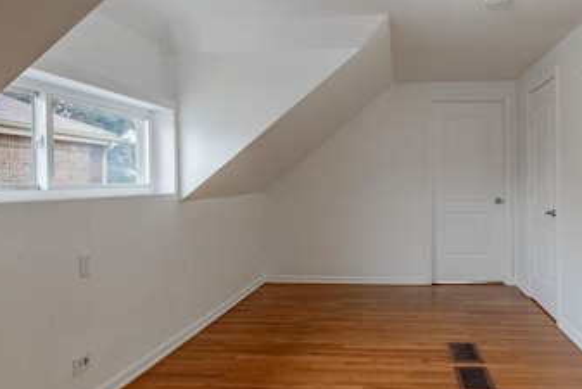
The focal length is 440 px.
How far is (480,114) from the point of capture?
167 inches

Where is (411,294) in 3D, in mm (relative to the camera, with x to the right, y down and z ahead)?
(1187, 962, 4095)

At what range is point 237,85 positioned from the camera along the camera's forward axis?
2993 mm

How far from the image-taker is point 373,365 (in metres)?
2.59

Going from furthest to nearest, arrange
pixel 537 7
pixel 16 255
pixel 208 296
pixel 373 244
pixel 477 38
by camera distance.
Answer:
pixel 373 244, pixel 208 296, pixel 477 38, pixel 537 7, pixel 16 255

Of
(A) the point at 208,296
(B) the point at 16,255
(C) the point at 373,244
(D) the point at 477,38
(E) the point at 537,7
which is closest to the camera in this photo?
(B) the point at 16,255

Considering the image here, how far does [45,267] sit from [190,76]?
4.90 ft

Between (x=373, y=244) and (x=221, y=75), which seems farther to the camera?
(x=373, y=244)

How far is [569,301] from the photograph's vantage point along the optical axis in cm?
283

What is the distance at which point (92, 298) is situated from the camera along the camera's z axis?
2.40 metres

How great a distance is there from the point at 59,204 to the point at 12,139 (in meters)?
0.32

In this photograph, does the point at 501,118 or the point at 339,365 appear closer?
the point at 339,365

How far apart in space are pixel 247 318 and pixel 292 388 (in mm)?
1327

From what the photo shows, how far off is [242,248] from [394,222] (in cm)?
155

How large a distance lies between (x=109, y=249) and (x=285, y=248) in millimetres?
2562

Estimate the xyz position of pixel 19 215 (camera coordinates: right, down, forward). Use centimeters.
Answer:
(-103, 8, 199)

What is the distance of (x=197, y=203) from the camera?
3486mm

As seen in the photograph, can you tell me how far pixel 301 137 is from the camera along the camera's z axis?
3842 mm

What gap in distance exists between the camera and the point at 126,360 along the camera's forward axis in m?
2.66

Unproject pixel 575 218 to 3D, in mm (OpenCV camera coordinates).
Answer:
(1946, 167, 2681)

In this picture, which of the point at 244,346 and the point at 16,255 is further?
the point at 244,346

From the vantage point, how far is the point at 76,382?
7.56 ft

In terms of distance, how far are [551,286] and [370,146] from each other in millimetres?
2224
